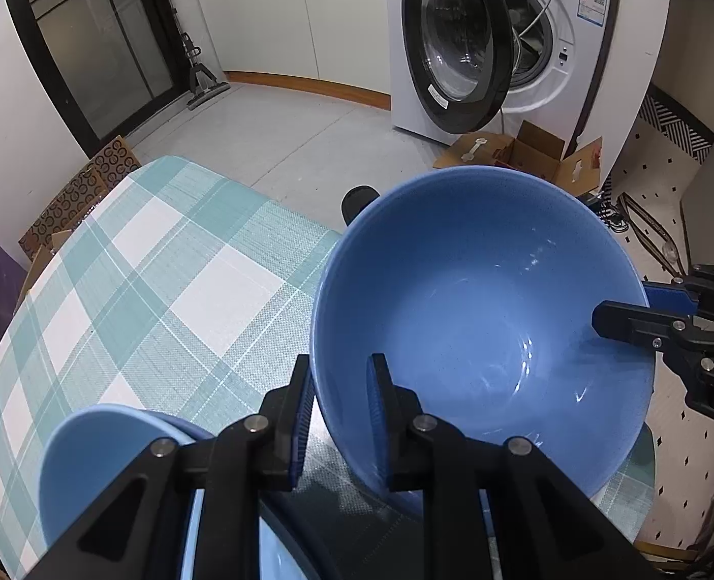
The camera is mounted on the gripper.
- What distance separates the point at (217, 40) from the camera in meters? Format: JSON
- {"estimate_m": 1.174}
- Camera distance of the table located at (151, 270) in meters? Format: JSON
- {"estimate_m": 0.251}
- dist the point at (217, 40) to the table located at (151, 270) in meters? Format: JSON
- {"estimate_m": 1.730}
- In three-dimensional space, how far apart are the point at (289, 168) and the point at (421, 258) in meters? Format: JSON
- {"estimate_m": 0.935}
- At what distance from the camera does the point at (557, 423) appear in meters? Format: JSON
- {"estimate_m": 0.138}
